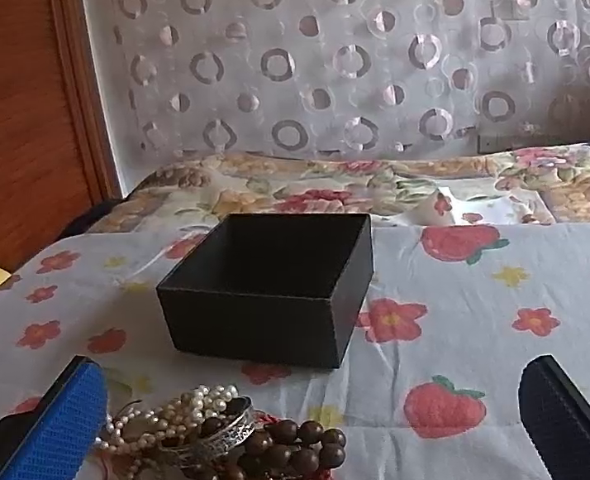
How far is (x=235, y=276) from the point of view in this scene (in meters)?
0.435

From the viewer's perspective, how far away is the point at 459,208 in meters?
1.115

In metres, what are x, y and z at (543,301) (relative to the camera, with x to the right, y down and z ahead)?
(0.186, 0.048, 0.348)

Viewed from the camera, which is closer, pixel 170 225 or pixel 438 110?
pixel 170 225

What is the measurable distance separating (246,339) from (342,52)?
1894 mm

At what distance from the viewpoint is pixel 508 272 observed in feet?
1.283

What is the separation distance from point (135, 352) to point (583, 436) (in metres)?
0.346

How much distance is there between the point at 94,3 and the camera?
207.0cm

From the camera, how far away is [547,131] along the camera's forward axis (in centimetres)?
195.5

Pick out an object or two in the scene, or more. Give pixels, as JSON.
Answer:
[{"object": "silver bangle", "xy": [227, 433]}]

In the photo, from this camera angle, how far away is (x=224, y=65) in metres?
2.122

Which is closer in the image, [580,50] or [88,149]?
[88,149]

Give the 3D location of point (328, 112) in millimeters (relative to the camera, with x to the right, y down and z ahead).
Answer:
(142, -544, 2139)

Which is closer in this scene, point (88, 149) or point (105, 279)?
point (105, 279)

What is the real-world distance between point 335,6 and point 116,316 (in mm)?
1850

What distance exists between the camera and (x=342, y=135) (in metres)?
2.173

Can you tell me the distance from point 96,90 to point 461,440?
2347mm

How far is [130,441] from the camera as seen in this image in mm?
275
